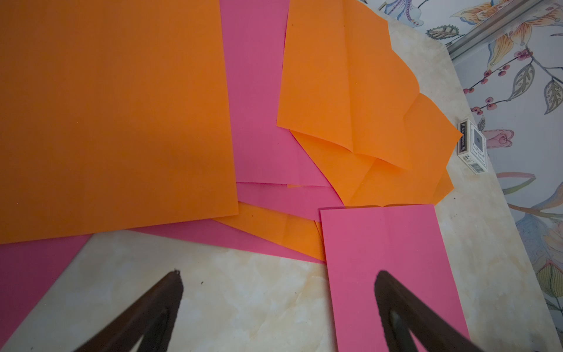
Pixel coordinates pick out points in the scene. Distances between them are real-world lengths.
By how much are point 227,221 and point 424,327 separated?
140 millimetres

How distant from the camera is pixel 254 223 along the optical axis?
0.585 ft

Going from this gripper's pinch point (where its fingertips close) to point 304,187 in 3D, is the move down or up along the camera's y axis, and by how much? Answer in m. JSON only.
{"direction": "up", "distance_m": 0.035}

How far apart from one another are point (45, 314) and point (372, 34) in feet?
1.627

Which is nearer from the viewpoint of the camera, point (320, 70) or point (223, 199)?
point (223, 199)

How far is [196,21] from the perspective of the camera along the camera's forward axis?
0.674 feet

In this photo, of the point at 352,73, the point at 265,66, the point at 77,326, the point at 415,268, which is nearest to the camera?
the point at 77,326

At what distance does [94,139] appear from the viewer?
143 millimetres

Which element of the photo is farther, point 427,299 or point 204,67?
point 427,299

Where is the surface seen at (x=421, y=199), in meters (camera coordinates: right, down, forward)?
(0.214, 0.039, 0.295)

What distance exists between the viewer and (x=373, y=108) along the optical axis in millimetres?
287

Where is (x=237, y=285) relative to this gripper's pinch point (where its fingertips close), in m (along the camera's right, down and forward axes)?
(-0.034, 0.036, 0.065)

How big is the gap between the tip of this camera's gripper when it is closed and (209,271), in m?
0.084

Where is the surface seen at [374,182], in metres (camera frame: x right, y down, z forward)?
(0.128, 0.013, 0.263)

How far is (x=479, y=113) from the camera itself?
532 millimetres

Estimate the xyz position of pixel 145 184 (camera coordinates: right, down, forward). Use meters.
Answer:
(-0.101, 0.009, 0.149)

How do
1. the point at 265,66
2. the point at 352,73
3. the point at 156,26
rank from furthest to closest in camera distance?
the point at 352,73 → the point at 265,66 → the point at 156,26

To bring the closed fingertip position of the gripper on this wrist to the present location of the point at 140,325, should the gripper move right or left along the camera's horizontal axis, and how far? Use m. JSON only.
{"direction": "left", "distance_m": 0.048}

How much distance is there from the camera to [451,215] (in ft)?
1.068

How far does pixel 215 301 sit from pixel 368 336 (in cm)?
15.8

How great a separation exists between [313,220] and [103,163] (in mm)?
183

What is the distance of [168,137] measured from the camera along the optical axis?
0.165m

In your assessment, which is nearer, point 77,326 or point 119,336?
point 119,336

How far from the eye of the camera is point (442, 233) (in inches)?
11.92

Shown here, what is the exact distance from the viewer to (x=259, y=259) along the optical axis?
0.173m

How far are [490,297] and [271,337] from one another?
14.92 inches

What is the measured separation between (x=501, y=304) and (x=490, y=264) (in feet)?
0.183
